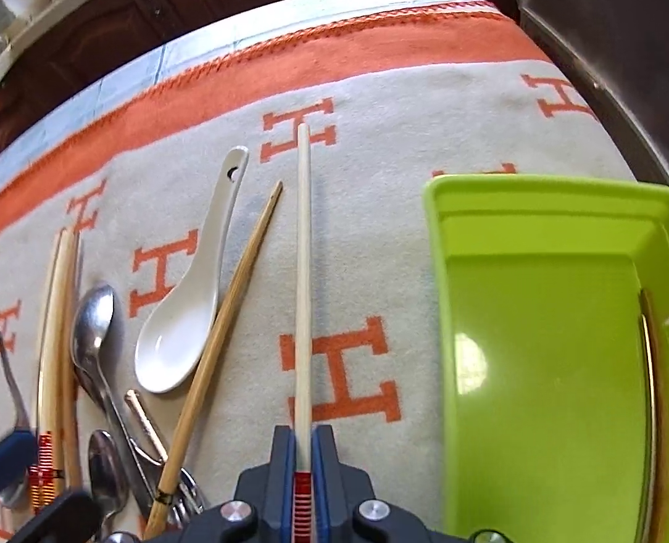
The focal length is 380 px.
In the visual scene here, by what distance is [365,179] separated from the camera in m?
0.191

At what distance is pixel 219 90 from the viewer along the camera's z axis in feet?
0.852

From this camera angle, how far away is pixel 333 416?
0.143m

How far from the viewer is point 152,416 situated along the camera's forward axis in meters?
0.158

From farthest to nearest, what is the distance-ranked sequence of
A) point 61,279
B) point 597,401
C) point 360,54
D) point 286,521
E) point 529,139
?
point 360,54
point 61,279
point 529,139
point 597,401
point 286,521

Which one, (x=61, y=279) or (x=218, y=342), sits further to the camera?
(x=61, y=279)

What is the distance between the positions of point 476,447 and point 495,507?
1.01 inches

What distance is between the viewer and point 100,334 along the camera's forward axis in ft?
0.571

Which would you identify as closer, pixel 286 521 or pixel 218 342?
pixel 286 521

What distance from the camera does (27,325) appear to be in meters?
0.207

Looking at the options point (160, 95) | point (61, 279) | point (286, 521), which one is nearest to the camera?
point (286, 521)

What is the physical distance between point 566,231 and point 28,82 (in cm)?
97.2

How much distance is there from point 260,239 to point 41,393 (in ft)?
0.560

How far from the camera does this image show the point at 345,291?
166mm

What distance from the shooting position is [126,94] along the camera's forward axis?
313 mm

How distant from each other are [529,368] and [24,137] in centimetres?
60.9

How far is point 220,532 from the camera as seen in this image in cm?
6.1

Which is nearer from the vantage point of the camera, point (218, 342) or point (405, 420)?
point (405, 420)

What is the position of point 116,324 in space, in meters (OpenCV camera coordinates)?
(-0.122, 0.026, 0.186)

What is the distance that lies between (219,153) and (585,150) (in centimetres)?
22.0

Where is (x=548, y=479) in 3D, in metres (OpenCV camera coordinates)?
(0.086, 0.075, 0.113)

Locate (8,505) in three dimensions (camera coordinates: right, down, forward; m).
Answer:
(-0.211, 0.141, 0.138)

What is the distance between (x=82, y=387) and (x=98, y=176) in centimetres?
16.9
